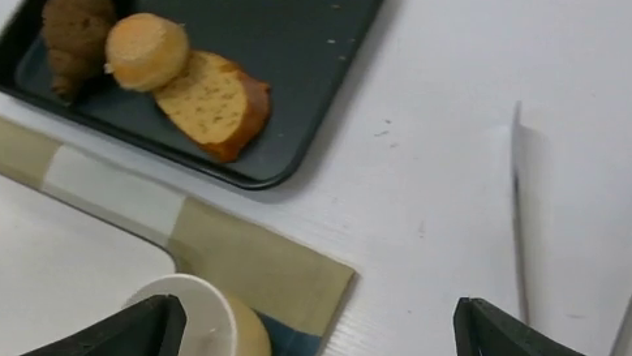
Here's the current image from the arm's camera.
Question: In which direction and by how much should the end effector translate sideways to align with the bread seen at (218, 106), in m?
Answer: It's 0.093 metres to the left.

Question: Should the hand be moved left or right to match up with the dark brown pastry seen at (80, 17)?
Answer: Going by the photo, left.

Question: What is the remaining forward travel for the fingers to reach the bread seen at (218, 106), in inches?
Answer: About 10.7 inches, forward only.

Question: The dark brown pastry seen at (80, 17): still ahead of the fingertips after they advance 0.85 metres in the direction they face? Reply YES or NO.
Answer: NO

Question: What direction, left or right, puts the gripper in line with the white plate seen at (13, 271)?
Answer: The answer is left.

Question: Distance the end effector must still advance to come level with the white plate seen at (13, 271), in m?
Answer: About 0.170 metres along the axis.

